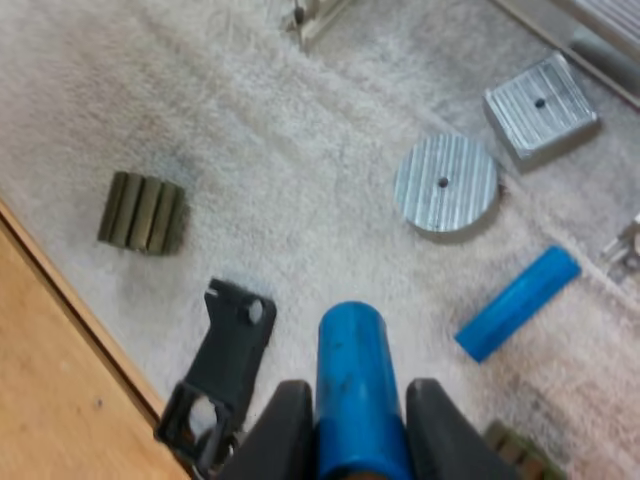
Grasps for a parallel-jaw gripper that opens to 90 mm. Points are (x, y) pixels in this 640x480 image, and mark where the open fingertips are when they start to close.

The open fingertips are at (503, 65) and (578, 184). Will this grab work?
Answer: Yes

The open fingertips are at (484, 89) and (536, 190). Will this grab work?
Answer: Yes

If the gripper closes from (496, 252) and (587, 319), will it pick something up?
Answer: Yes

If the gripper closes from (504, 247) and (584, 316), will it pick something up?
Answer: Yes

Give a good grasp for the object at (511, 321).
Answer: [[486, 276], [549, 336]]

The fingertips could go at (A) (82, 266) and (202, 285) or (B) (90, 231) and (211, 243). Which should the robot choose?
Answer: B

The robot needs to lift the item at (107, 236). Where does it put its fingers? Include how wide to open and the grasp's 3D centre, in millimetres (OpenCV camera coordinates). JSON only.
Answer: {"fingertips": [[106, 186], [205, 256]], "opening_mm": 84, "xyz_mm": [-102, -18, 359]}

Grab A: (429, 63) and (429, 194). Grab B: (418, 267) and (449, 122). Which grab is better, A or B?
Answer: B

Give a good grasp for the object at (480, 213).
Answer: [[425, 118], [472, 279]]

